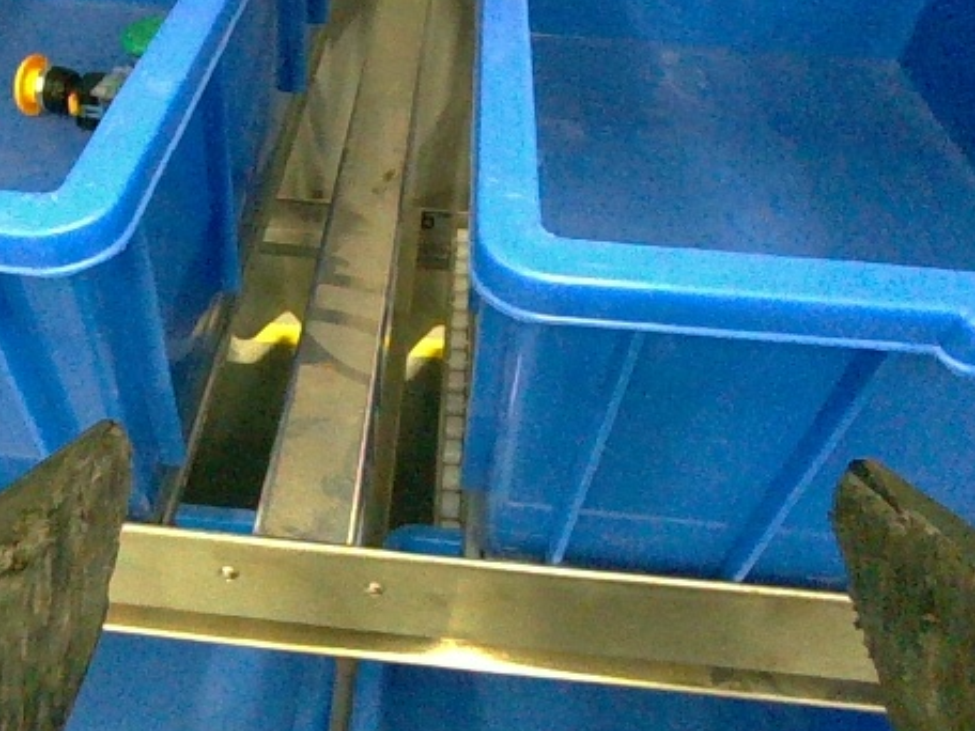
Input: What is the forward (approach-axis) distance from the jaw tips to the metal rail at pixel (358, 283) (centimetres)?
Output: 26.8 centimetres
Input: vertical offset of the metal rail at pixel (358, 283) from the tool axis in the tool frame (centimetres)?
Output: down 13.5 centimetres
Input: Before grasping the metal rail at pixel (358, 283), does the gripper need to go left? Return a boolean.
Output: true
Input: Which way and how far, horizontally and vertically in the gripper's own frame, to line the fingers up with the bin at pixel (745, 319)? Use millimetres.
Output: right 75 millimetres, down 43 millimetres
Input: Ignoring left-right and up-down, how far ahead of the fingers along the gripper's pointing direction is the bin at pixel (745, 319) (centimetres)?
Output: 9.5 centimetres
